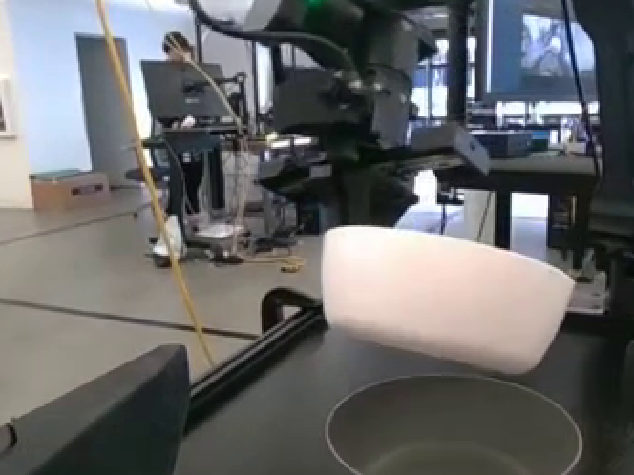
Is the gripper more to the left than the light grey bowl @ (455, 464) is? Yes.
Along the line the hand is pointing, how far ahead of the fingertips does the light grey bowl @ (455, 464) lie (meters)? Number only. 0.273
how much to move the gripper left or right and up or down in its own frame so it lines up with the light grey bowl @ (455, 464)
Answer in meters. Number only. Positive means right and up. 0.062, -0.230
